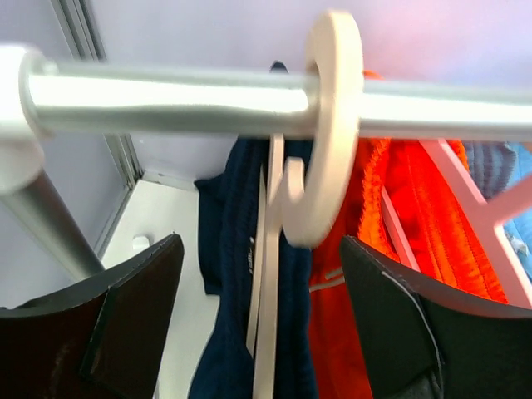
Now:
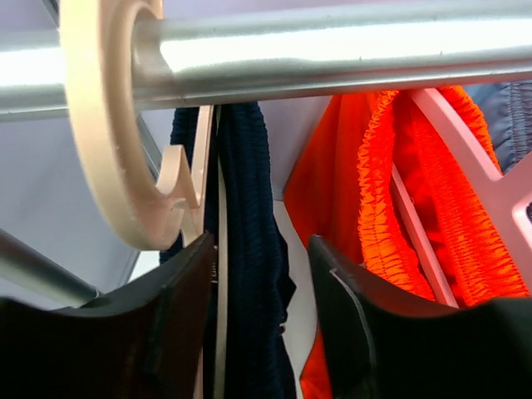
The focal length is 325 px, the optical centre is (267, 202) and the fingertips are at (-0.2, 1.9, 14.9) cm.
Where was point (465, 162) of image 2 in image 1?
[458, 190]
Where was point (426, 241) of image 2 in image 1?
[408, 247]
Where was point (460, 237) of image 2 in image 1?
[438, 244]
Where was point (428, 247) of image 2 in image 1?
[410, 252]
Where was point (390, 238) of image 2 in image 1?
[381, 243]
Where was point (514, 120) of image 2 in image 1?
[475, 155]
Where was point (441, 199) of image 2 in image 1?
[425, 214]
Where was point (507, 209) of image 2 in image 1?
[490, 226]
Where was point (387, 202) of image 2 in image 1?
[380, 214]
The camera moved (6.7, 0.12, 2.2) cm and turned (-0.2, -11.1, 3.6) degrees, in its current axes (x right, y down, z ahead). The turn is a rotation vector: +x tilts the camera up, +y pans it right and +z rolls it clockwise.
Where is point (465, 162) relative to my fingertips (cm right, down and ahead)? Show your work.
In image 1: (458, 190)
Lens distortion: small
With the camera's turn undone = (458, 190) rotated by (0.2, 11.1, -3.6) degrees = (554, 171)
Disparity in x = 554 - 465 = 89 px
Pixels from centre = 554 - 267 = 287 px
Depth = (focal length * move right - pixels from centre * move ahead) / disparity = (325 * 6.7 - 287 * 2.2) / 89 = (2177.5 - 631.4) / 89 = 1546.1 / 89 = 17.4 cm
Right of the camera = (x - centre x) * depth / focal length = (465 - 267) * 17.4 / 325 = 10.6 cm
Down from the camera = (y - centre y) * depth / focal length = (162 - 202) * 17.4 / 325 = -2.1 cm
From the fingertips = (right, down, depth) - fingertips = (10.6, -2.1, 17.4) - (-0.2, 1.9, 14.9) = (10.8, -4.0, 2.5) cm
If I closed now, would that point be between the fingertips? no
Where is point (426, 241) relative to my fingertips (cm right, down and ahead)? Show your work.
In image 1: (408, 247)
Lens distortion: small
With the camera's turn undone = (408, 247) rotated by (0.2, 11.1, -3.6) degrees = (494, 239)
Disparity in x = 494 - 426 = 68 px
Pixels from centre = 494 - 267 = 227 px
Depth = (focal length * move right - pixels from centre * move ahead) / disparity = (325 * 6.7 - 227 * 2.2) / 68 = (2177.5 - 499.4) / 68 = 1678.1 / 68 = 24.7 cm
Right of the camera = (x - centre x) * depth / focal length = (426 - 267) * 24.7 / 325 = 12.1 cm
Down from the camera = (y - centre y) * depth / focal length = (241 - 202) * 24.7 / 325 = 3.0 cm
From the fingertips = (right, down, depth) - fingertips = (12.1, 3.0, 24.7) - (-0.2, 1.9, 14.9) = (12.3, 1.1, 9.8) cm
If I closed now, would that point be between the fingertips? no
